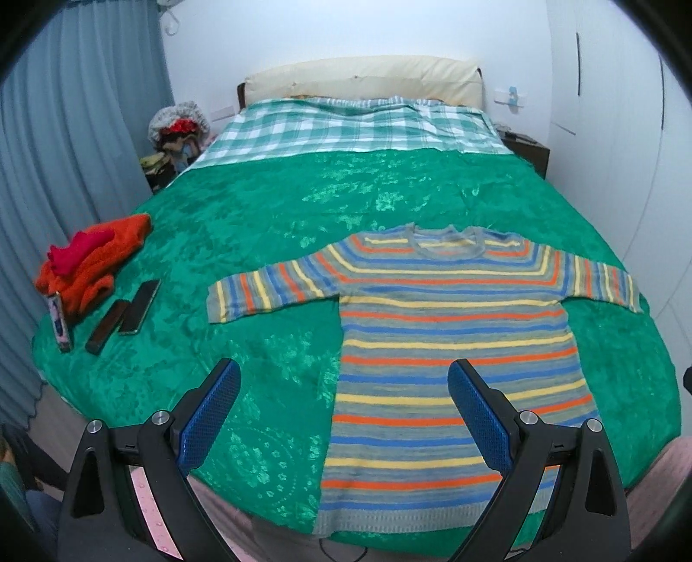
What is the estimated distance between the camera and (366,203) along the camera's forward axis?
25.28 inches

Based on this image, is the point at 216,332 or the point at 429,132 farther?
the point at 429,132

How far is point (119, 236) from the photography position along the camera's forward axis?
583mm

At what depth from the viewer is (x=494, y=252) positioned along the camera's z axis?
0.46 m

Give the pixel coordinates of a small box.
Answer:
(59, 322)

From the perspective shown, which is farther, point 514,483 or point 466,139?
point 466,139

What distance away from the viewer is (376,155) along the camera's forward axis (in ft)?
3.18

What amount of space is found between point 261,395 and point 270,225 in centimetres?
41.9

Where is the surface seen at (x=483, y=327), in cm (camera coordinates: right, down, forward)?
(20.1, 5.9, 34.3)

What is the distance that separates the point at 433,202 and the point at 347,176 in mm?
318

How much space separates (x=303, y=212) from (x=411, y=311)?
39.3 cm

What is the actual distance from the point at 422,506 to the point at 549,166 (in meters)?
2.20

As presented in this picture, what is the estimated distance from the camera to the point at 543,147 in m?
1.19

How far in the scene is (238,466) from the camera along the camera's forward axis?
0.761ft

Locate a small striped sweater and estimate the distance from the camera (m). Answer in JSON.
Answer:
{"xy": [441, 346], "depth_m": 0.332}

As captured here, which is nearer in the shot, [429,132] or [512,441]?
[512,441]

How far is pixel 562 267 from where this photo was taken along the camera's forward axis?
0.41m

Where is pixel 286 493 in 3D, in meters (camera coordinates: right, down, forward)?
(-0.059, 0.218, 0.213)

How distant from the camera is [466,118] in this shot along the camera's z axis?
1.20 meters

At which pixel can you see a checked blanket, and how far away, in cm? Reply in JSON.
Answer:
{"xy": [346, 126], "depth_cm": 125.0}

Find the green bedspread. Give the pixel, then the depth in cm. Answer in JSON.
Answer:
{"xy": [277, 208], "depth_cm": 67.8}
